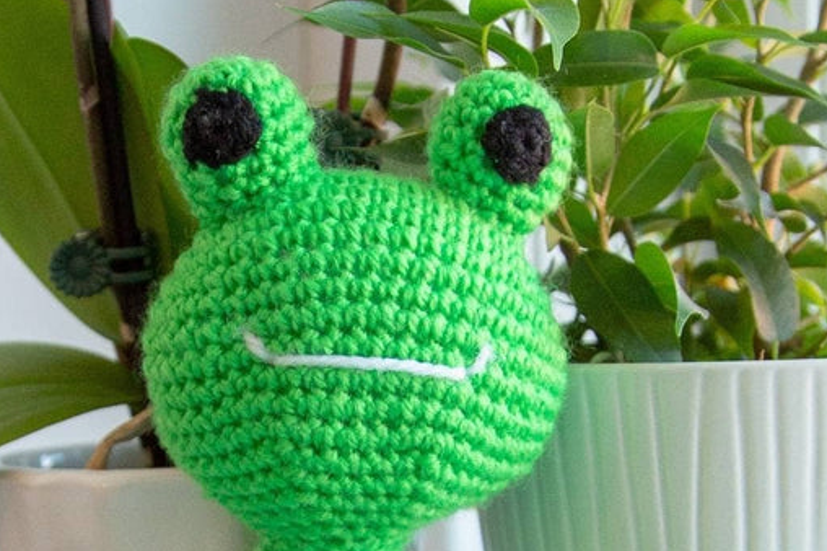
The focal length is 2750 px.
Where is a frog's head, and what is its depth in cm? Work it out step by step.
Position in the image: (354, 310)
Opposite edges: (326, 550), (463, 80)
Apparent span = sqrt((463 - 326)**2 + (550 - 80)**2) = 490 px
Actual span ~ 11.0 cm
Distance = focal length * actual span / apparent span = 2750 * 11.0 / 490 = 61.7 cm
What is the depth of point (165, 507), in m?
0.700
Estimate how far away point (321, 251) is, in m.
0.617
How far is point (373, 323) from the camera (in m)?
0.615
